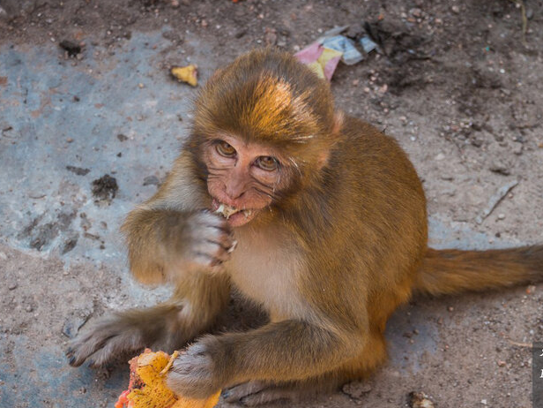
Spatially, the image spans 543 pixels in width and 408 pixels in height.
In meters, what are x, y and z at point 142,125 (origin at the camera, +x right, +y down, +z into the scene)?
(-0.80, -0.49, 4.79)

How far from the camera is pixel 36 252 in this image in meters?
4.24

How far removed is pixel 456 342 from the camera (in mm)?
4102

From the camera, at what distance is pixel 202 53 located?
5133 millimetres

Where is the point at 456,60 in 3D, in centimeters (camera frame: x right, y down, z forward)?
(128, -99, 521)

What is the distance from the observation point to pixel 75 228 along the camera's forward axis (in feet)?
14.3

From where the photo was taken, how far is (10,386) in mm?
3807

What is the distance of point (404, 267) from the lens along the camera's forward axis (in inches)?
141

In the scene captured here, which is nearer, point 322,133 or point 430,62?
point 322,133

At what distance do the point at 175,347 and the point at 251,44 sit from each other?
221 centimetres

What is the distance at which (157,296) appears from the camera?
4.30 metres

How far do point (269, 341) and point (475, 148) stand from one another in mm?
2217

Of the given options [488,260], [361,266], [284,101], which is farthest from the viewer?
[488,260]

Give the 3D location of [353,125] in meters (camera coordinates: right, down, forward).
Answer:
(0.38, -0.36, 3.51)

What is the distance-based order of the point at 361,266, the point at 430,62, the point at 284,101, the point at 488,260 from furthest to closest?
the point at 430,62, the point at 488,260, the point at 361,266, the point at 284,101

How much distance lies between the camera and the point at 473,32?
535 cm

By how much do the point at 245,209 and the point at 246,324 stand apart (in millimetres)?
1351

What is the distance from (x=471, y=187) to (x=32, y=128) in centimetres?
272

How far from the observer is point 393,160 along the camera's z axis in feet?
11.6

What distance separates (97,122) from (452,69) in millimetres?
2392

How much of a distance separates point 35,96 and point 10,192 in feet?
2.42

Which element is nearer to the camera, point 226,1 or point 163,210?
point 163,210

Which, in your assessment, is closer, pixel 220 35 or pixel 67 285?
pixel 67 285
